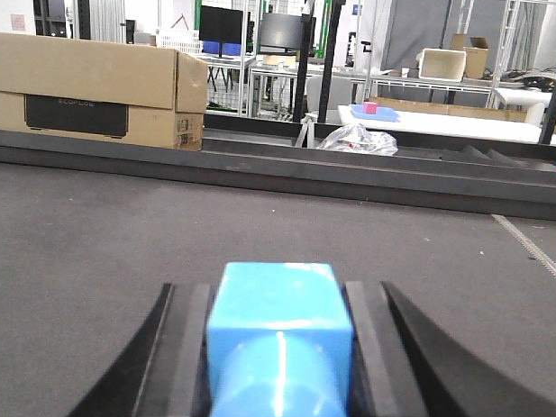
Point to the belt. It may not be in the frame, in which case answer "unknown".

<96, 246>

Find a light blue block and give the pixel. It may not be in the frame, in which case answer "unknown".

<278, 327>

